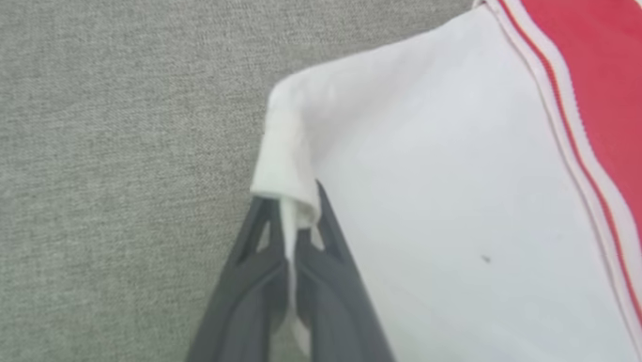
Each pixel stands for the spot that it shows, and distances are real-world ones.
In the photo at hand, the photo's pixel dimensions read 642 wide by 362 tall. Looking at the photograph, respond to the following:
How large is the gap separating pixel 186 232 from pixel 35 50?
0.092m

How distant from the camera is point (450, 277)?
152 millimetres

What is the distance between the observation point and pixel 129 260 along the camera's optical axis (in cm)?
14.3

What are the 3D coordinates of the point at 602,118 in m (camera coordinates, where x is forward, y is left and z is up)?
(0.177, -0.108, 0.024)

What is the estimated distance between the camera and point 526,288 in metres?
0.152

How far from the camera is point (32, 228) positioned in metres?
0.142

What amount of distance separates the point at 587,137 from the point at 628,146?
1.7cm

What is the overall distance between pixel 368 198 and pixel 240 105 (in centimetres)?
5.7

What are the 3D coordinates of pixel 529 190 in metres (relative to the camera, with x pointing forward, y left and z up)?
(0.164, -0.073, -0.003)

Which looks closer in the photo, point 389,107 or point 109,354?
point 109,354

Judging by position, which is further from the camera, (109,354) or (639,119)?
(639,119)

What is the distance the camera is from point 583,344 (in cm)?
14.6

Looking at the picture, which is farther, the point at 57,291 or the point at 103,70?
the point at 103,70

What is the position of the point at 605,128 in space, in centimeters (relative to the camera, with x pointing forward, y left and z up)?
(17.5, -10.8, 2.0)

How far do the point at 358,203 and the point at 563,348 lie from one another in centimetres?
7.8

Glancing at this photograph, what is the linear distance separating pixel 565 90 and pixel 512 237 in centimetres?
6.6

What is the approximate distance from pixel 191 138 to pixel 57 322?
0.071 meters

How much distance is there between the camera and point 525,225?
159mm

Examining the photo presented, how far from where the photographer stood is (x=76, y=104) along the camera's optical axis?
0.519ft

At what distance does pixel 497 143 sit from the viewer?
0.168 meters

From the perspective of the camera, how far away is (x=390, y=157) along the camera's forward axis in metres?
0.161
